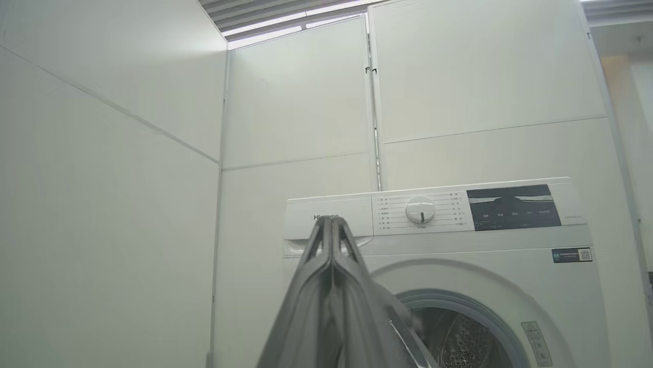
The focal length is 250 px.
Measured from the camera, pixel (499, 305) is 16.6 inches away.
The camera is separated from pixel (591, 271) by 15.3 inches.
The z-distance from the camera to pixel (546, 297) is 15.8 inches.
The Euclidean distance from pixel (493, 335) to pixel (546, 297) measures 4.2 inches.
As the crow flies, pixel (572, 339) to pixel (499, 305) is 4.6 inches.
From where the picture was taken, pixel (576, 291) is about 15.4 inches away.
